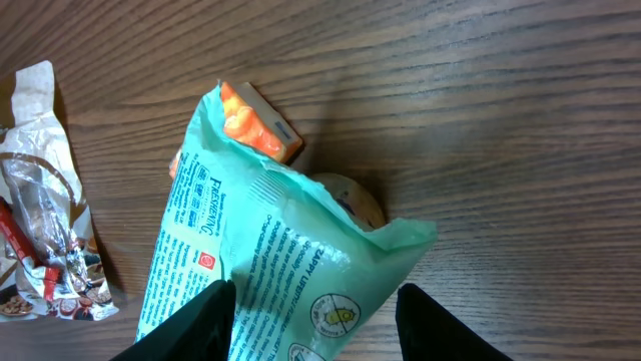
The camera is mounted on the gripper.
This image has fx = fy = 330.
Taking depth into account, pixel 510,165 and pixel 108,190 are 0.29 m apart.
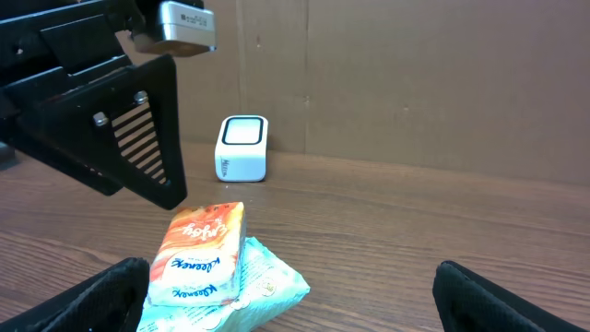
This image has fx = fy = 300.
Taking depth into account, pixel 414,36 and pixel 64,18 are 0.52 m apart.
